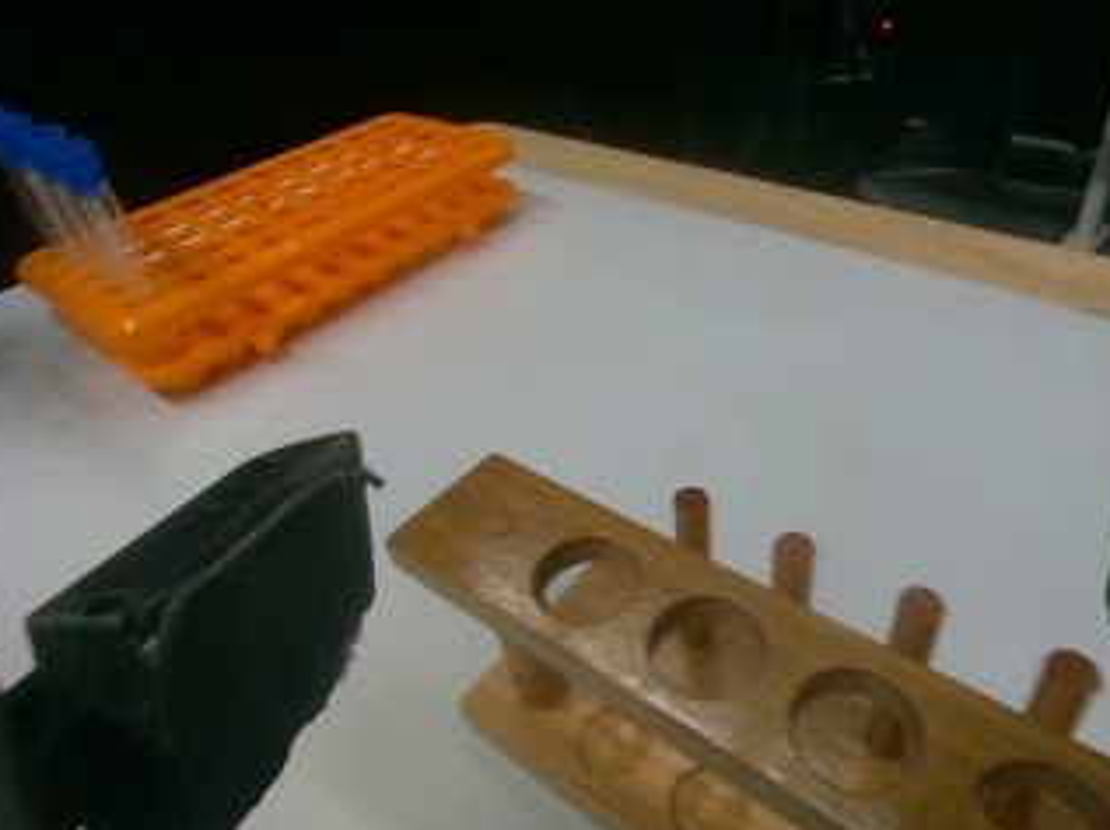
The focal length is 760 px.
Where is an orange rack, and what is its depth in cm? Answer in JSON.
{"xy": [292, 236], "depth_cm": 38.0}
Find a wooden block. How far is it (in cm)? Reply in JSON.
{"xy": [751, 709], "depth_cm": 13.1}
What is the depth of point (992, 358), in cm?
33.8
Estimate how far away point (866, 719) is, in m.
0.193
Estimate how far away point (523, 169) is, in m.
0.543
